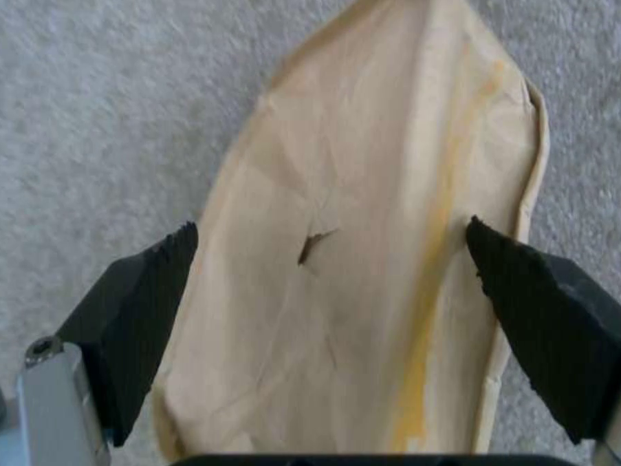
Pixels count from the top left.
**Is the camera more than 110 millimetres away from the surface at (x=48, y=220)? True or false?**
true

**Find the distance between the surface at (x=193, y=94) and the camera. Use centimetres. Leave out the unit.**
19.0

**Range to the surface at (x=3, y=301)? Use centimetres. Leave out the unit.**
18.9

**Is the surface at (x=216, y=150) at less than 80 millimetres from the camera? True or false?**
false

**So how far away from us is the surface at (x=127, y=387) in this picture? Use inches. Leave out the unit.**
3.2

